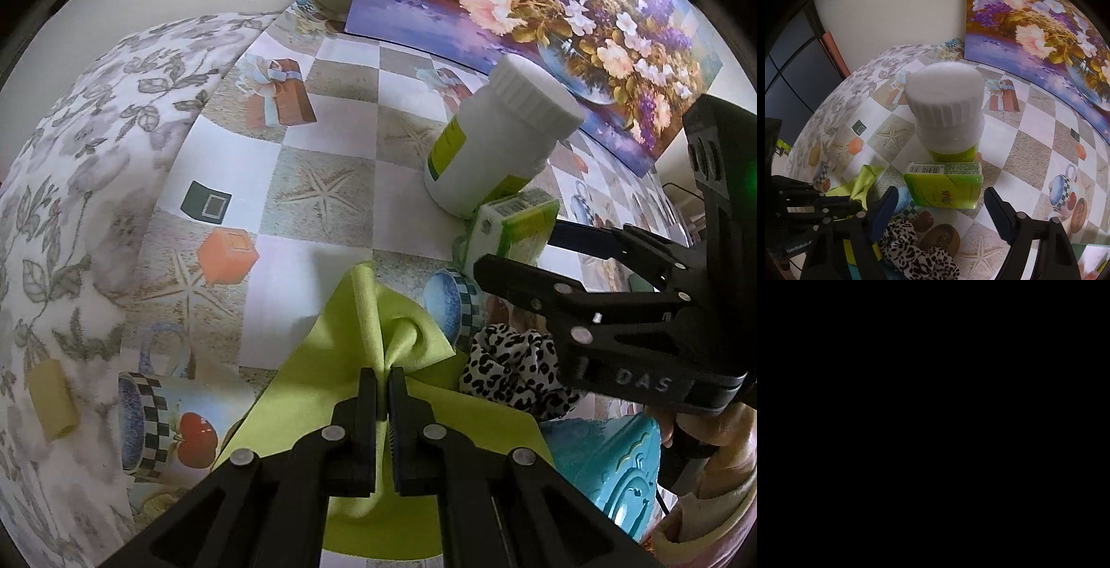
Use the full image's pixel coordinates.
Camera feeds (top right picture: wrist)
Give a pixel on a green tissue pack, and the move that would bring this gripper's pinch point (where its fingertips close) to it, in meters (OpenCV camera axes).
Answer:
(943, 186), offset (0.002, -0.009, -0.025)

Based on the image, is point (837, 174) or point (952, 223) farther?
point (837, 174)

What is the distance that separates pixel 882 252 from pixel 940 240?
0.066 metres

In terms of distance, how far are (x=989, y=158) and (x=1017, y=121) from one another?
77mm

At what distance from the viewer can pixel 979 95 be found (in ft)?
0.211

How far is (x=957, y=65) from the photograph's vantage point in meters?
0.076

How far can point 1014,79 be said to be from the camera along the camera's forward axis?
0.211 metres

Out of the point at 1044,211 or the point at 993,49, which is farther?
the point at 993,49

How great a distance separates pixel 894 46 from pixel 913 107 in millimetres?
582

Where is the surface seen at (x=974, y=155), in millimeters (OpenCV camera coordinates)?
(33, 3, 123)

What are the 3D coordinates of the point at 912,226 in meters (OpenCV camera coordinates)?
(-0.030, 0.082, 0.126)

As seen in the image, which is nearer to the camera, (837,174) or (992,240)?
(992,240)

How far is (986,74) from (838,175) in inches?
12.98

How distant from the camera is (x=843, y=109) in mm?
251

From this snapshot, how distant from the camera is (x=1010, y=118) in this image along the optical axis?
0.171m

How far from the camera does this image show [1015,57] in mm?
187

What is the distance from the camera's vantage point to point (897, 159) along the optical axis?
6.60 inches

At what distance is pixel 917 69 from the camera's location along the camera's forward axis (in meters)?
0.237
